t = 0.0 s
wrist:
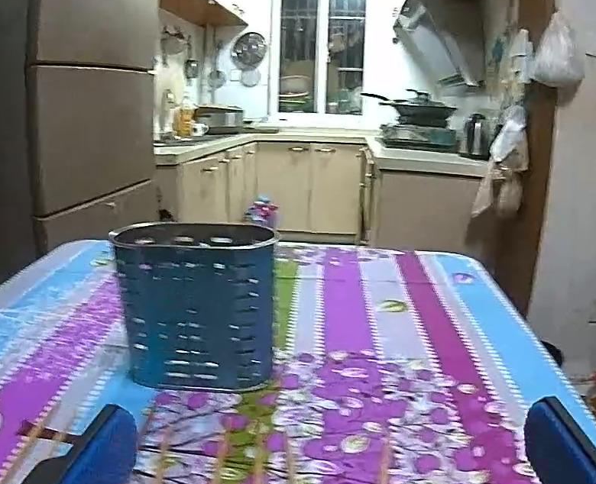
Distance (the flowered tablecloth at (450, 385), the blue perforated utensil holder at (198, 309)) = 25.1 cm
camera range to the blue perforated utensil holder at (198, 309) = 39.5 cm
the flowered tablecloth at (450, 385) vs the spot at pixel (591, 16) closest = the flowered tablecloth at (450, 385)
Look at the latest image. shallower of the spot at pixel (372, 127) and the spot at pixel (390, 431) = the spot at pixel (390, 431)
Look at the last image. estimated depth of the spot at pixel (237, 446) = 34.7 cm
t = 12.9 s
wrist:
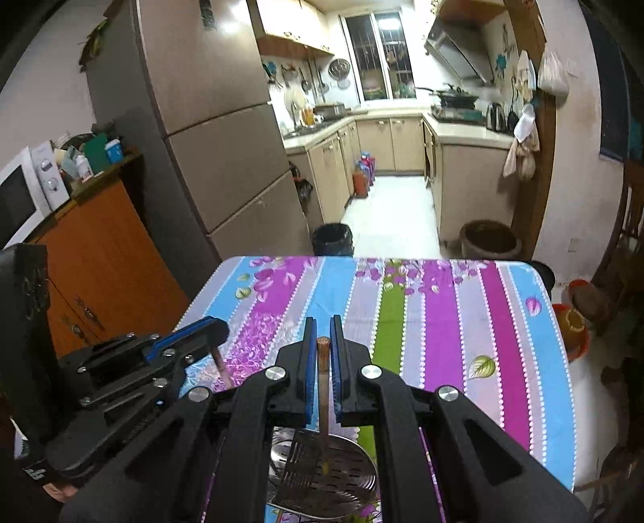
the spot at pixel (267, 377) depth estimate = 7.4 cm
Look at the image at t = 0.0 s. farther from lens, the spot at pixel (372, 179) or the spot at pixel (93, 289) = the spot at pixel (372, 179)
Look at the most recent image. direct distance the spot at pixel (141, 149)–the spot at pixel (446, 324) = 100.2 cm
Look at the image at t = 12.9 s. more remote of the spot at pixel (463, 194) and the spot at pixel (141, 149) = the spot at pixel (463, 194)
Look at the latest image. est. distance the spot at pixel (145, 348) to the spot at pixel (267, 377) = 11.2 cm
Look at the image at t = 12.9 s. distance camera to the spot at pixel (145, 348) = 12.5 cm
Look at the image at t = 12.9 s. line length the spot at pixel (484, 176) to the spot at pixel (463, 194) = 18.3 cm
